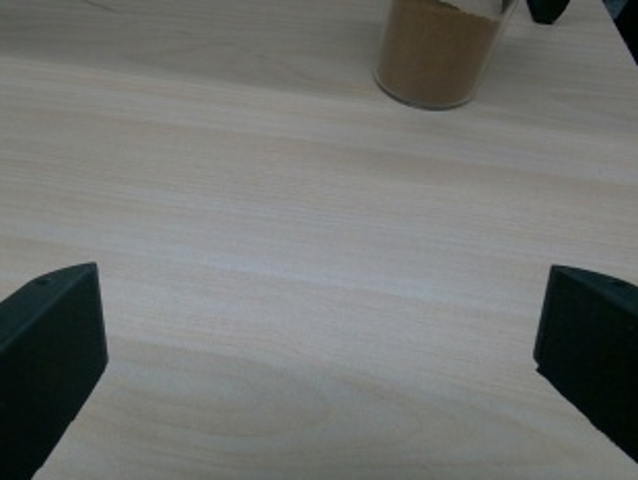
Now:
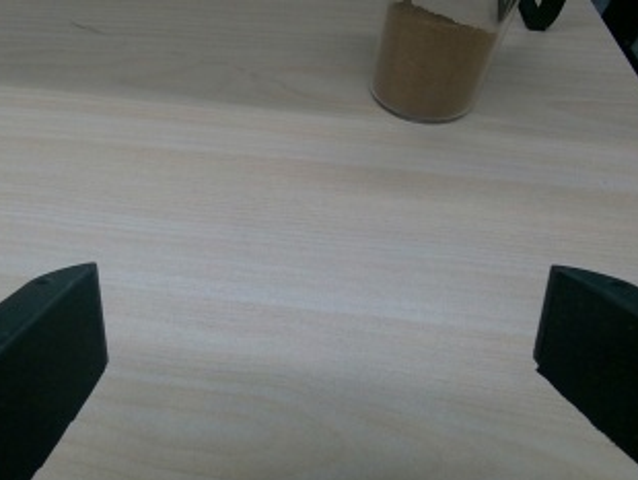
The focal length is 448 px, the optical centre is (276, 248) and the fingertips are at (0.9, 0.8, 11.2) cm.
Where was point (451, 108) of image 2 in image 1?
[453, 95]
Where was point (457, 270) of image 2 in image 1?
[449, 250]
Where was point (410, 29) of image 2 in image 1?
[414, 15]
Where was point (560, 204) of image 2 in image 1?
[554, 193]
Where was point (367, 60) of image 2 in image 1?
[371, 47]
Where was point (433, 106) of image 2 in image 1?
[434, 93]
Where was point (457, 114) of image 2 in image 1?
[458, 102]
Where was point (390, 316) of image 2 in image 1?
[380, 290]
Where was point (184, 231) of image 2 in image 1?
[184, 203]
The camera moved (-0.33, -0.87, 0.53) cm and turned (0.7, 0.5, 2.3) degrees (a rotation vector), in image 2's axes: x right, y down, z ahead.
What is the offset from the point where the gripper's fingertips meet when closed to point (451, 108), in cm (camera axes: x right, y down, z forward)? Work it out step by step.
In image 1: (453, 95)
Lens distortion: small
With the camera's turn undone = (453, 95) rotated by (-0.7, -0.5, -2.3) degrees = (442, 95)
Shift in y = 95 − 108 = -13 px
Pixels from centre = 95 − 248 = -153 px
Depth = (focal length × move down − pixels from centre × move ahead) / shift = (448 × (-0.87) − (-153) × 0.53) / (-13) = (-389.76 − (-81.09)) / (-13) = -308.67 / (-13) = 23.7 cm
Right of the camera = (x − centre x) × depth / focal length = (451 − 276) × 23.7 / 448 = 9.3 cm
Down from the camera = (y − centre y) × depth / focal length = (108 − 248) × 23.7 / 448 = -7.4 cm
Offset = (right, down, depth) − fingertips = (9.3, -7.4, 23.7) − (0.9, 0.8, 11.2) = (8.4, -8.2, 12.5) cm
Between the fingers? no
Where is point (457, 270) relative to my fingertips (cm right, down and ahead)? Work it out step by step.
In image 1: (449, 250)
Lens distortion: small
With the camera's turn undone = (449, 250) rotated by (-0.7, -0.5, -2.3) degrees = (445, 249)
Shift in y = 249 − 270 = -21 px
Pixels from centre = 249 − 248 = 1 px
Depth = (focal length × move down − pixels from centre × move ahead) / shift = (448 × (-0.87) − 1 × 0.53) / (-21) = (-389.76 − 0.53) / (-21) = -390.29 / (-21) = 18.6 cm
Right of the camera = (x − centre x) × depth / focal length = (457 − 276) × 18.6 / 448 = 7.5 cm
Down from the camera = (y − centre y) × depth / focal length = (270 − 248) × 18.6 / 448 = 0.9 cm
Offset = (right, down, depth) − fingertips = (7.5, 0.9, 18.6) − (0.9, 0.8, 11.2) = (6.6, 0.1, 7.4) cm
Between the fingers? no
